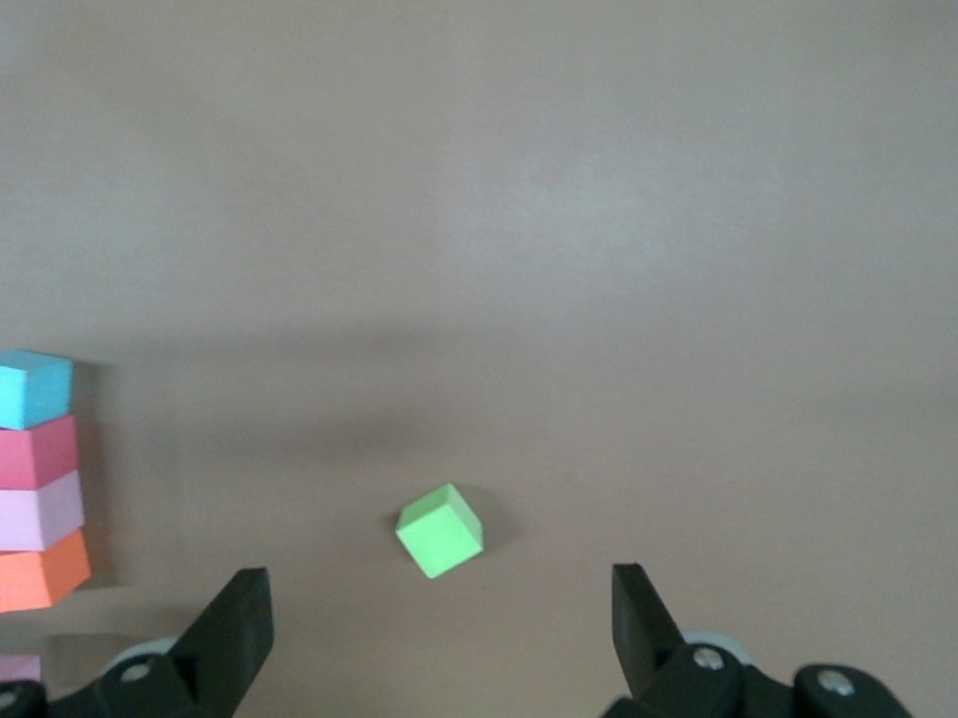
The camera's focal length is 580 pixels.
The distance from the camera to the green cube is 55.4 centimetres.
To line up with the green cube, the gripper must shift left.
